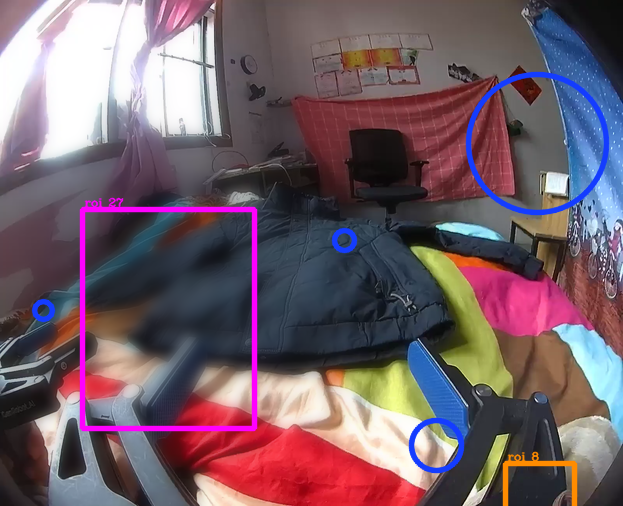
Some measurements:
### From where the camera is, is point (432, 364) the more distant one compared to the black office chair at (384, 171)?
nope

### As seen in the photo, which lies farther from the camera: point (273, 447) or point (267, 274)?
point (267, 274)

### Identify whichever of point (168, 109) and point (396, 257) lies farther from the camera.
point (168, 109)

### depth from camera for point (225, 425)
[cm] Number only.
19.5

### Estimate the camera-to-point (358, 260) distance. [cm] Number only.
43.7

